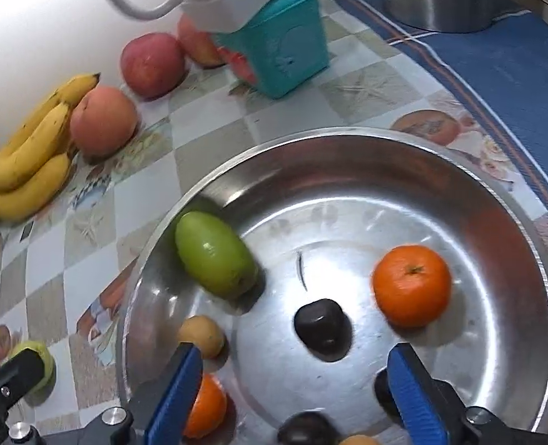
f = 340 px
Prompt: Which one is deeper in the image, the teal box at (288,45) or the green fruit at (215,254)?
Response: teal box

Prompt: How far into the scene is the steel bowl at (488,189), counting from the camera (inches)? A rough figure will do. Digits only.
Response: 6

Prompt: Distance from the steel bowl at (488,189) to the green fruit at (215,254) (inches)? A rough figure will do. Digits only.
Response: 6

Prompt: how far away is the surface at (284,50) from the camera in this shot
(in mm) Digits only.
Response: 245

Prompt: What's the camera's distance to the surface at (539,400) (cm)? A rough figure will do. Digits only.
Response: 10

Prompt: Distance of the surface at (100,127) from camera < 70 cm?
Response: yep

